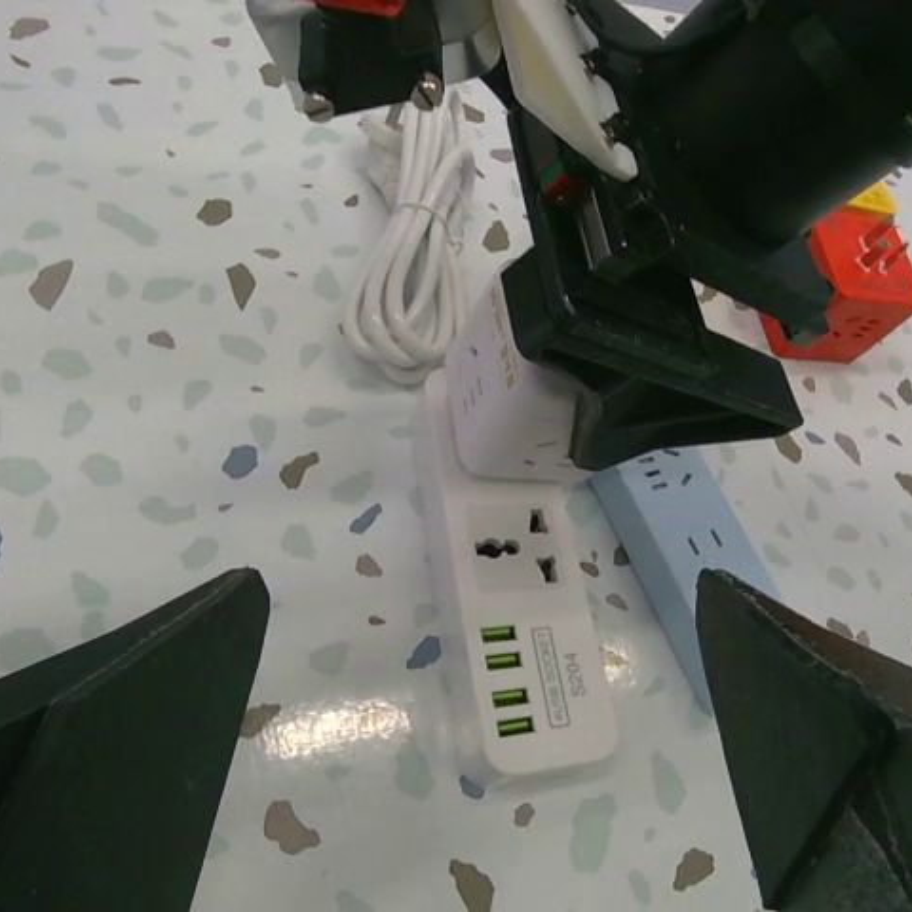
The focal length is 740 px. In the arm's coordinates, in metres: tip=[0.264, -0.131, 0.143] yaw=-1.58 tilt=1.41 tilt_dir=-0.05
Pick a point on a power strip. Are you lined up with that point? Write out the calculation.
Power strip: pixel (527, 627)
Spot straight below the gripper: (383, 729)
Gap right in the picture: about 0.044 m
Gap up in the picture: about 0.031 m
Picture right, in the arm's axes = (cos(yaw), sin(yaw)) = (cos(-1.58), sin(-1.58)) = (-0.009, -1.000)
Picture up, in the arm's axes = (-sin(yaw), cos(yaw)) = (1.000, -0.009)
Move = gap right * picture right + gap up * picture up = 0.044 * (-0.009, -1.000) + 0.031 * (1.000, -0.009) = (0.031, -0.044) m
Goal = tip + move = (0.264, -0.131) + (0.031, -0.044) = (0.295, -0.175) m
Distance to move = sqrt(0.031^2 + (-0.044)^2) = 0.054 m
Lined up (within 0.02 m)? 0.054 >= 0.02, so no
